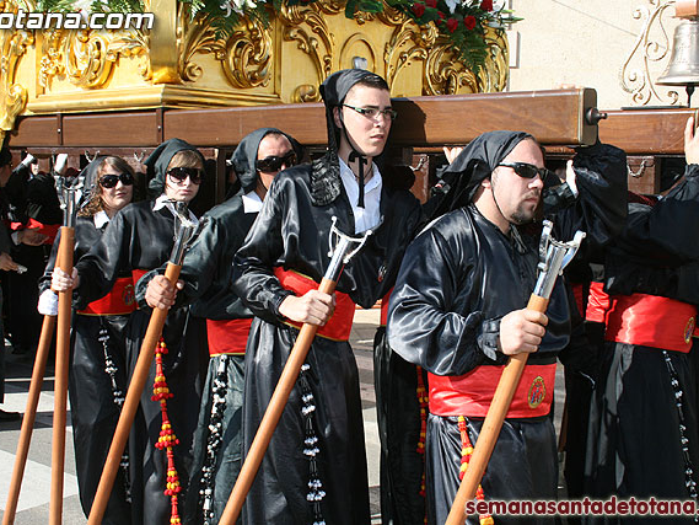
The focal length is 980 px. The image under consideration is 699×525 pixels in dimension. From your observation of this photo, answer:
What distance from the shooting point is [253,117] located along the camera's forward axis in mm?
4641

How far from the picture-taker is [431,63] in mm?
6578

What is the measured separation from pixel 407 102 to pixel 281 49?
2257 millimetres

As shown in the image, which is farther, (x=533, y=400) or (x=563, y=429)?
(x=563, y=429)

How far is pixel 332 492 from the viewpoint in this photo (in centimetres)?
330

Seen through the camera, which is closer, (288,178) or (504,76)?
(288,178)

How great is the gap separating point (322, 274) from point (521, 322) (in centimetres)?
99

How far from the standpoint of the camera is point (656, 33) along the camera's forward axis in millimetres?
12393

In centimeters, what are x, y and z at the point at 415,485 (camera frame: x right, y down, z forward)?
(24, 82, 359)

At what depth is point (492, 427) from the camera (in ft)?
8.03

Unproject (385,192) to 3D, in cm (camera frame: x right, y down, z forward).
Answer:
(13, -25, 354)

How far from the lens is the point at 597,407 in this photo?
3.94m

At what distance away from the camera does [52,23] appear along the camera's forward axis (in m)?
6.59

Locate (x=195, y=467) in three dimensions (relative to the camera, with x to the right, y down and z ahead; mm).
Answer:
(-611, 816, 3899)

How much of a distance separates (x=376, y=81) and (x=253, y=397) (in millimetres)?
1176

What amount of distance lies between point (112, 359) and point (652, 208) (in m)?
2.48

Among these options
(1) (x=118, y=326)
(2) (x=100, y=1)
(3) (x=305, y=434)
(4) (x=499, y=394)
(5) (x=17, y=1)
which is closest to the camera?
(4) (x=499, y=394)

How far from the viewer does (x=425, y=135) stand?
3668 millimetres

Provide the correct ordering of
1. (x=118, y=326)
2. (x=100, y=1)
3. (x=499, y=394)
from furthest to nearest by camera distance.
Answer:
1. (x=100, y=1)
2. (x=118, y=326)
3. (x=499, y=394)

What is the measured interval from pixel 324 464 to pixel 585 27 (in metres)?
11.1

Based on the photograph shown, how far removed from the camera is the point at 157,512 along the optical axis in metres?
4.09

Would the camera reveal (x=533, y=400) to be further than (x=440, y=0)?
No

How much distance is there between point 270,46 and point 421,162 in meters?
1.13
